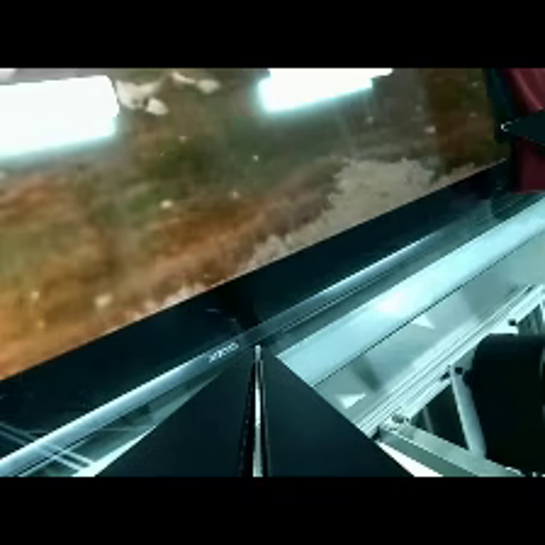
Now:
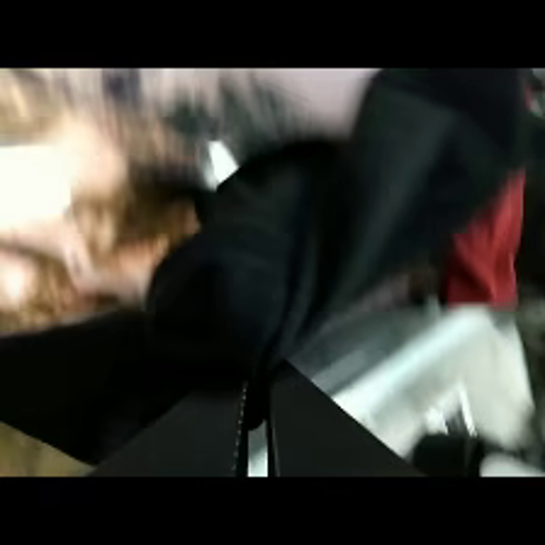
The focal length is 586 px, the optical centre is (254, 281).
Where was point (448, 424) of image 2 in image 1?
[522, 328]
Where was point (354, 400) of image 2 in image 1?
[393, 292]
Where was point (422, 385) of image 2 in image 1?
[486, 280]
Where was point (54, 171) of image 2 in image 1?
out of view
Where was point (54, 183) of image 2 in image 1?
out of view
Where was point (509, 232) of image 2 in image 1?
out of view
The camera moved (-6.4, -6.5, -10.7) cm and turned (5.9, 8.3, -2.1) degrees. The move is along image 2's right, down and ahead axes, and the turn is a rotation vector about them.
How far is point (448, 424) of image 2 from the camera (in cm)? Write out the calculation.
Match in image 1: (522, 328)
Lens distortion: small
Without the rotation = (522, 328) rotated by (-5.9, -8.3, 2.1) degrees = (425, 393)
Disparity in y = 393 − 424 = -31 px
Pixels from centre = 393 − 281 = 112 px
Depth = (focal length × move down − pixels from centre × move ahead) ÷ disparity = (586 × (-6.5) − 112 × (-10.7)) ÷ (-31) = (-3809 − (-1198.4)) ÷ (-31) = -2610.6 ÷ (-31) = 84.2 cm
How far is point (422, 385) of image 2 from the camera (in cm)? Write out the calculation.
Match in image 1: (486, 280)
Lens distortion: small
Without the rotation = (486, 280) rotated by (-5.9, -8.3, 2.1) degrees = (392, 346)
Disparity in y = 346 − 385 = -39 px
Pixels from centre = 346 − 281 = 65 px
Depth = (focal length × move down − pixels from centre × move ahead) ÷ disparity = (586 × (-6.5) − 65 × (-10.7)) ÷ (-39) = (-3809 − (-695.5)) ÷ (-39) = -3113.5 ÷ (-39) = 79.8 cm
